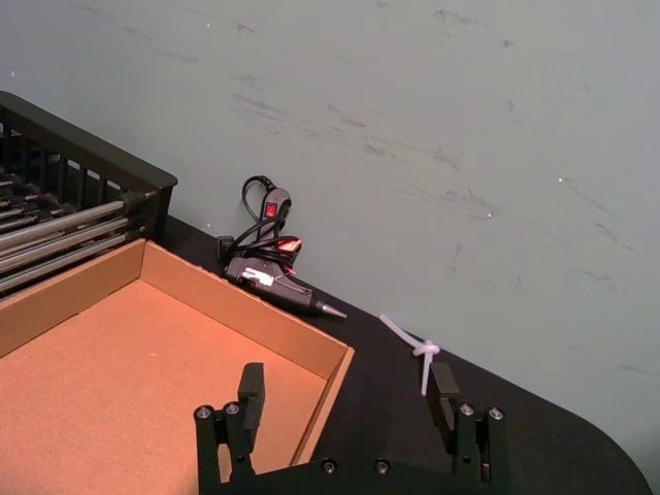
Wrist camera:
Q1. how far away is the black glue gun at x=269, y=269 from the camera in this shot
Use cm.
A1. 38.6 cm

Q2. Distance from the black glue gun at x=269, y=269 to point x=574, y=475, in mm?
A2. 318 mm

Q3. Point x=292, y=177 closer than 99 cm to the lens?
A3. yes

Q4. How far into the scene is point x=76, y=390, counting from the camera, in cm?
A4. 24.9 cm

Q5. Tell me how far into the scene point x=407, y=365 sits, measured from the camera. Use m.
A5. 0.384 m

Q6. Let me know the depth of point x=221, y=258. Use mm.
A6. 418 mm

